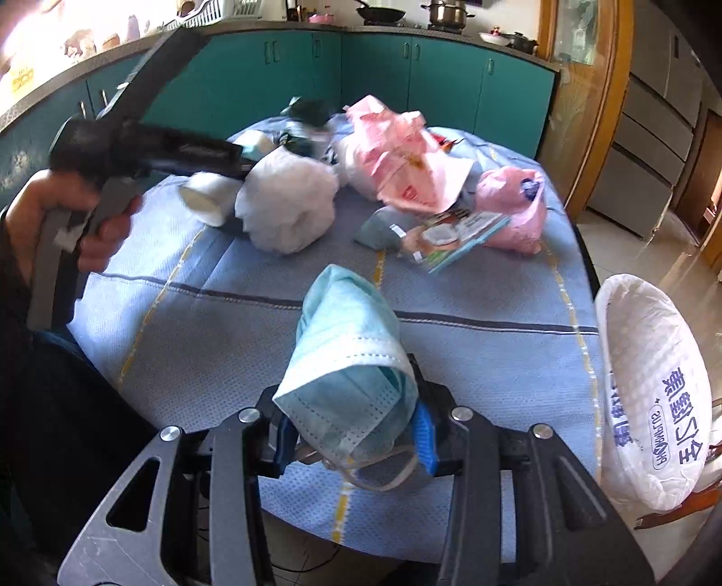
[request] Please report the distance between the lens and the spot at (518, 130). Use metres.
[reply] approximately 1.247 metres
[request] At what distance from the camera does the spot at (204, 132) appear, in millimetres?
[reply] approximately 656 millimetres
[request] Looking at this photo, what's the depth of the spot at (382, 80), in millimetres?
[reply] approximately 1298 millimetres
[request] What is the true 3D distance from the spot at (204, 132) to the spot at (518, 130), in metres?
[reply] approximately 1.621 metres
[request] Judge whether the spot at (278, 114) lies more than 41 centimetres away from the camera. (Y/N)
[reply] Y
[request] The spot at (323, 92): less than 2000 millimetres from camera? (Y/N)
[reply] Y
